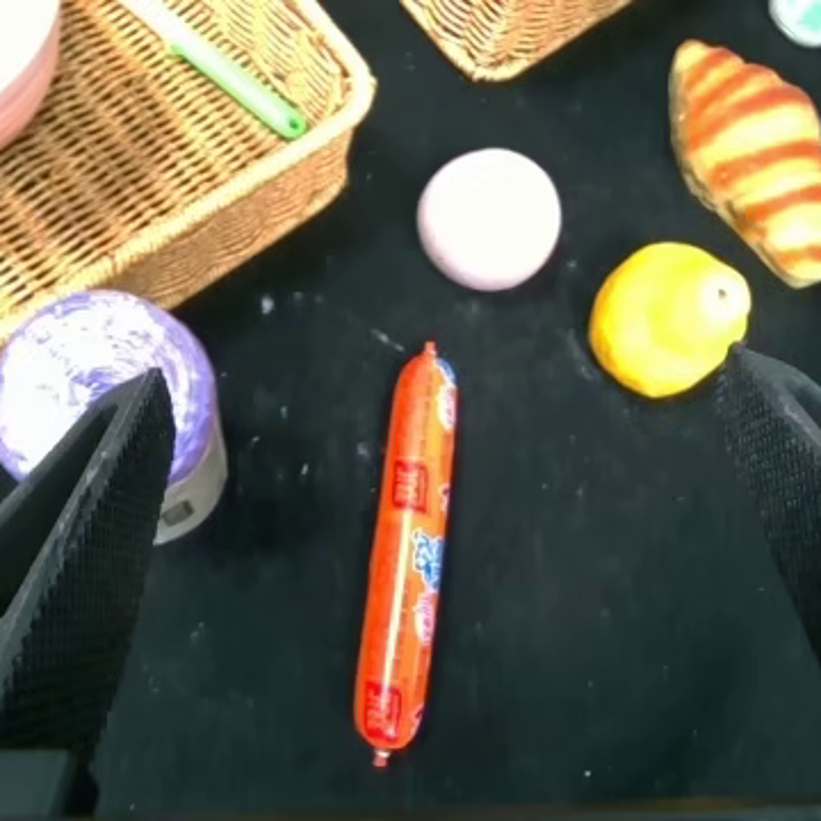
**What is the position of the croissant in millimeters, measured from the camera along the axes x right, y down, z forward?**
(190, -150, 383)

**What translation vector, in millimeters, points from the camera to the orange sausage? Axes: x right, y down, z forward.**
(3, 108, 287)

